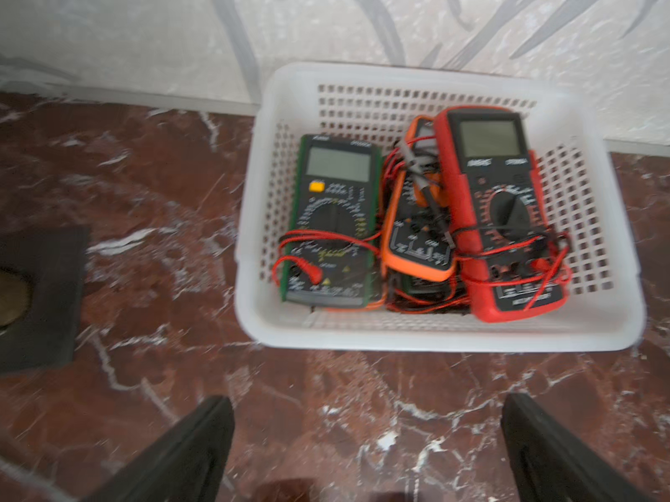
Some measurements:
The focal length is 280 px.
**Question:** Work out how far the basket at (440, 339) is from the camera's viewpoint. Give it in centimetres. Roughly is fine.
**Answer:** 22cm.

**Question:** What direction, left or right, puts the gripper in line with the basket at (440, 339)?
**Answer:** Right.

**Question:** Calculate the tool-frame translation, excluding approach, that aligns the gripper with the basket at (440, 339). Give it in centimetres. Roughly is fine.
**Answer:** Right 6cm; down 7cm.

